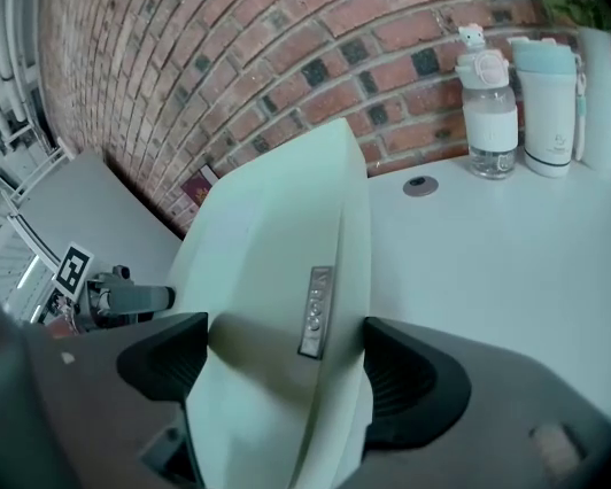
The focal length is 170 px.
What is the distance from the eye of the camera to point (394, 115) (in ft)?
0.805

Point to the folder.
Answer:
[271, 229]

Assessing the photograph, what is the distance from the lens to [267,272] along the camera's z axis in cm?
8.0

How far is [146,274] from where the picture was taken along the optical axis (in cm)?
64.8

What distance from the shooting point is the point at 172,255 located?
30.79 inches

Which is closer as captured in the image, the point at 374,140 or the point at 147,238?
the point at 374,140

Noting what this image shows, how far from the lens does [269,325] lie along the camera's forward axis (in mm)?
67

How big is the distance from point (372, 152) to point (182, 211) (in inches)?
33.33

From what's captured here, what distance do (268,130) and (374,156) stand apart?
235 millimetres

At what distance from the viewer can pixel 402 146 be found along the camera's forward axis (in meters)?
0.284

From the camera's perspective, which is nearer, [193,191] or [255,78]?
[255,78]

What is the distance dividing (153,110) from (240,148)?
32.8 centimetres

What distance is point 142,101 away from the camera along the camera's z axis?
0.929ft

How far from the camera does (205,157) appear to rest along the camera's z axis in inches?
16.81

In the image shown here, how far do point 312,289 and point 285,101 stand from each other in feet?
1.182

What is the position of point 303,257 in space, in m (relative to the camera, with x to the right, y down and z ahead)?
(-0.001, 0.006, 0.074)

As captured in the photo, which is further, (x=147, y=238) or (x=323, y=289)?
(x=147, y=238)

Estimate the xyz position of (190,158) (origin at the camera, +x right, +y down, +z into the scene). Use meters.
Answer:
(-0.365, -0.272, 0.441)
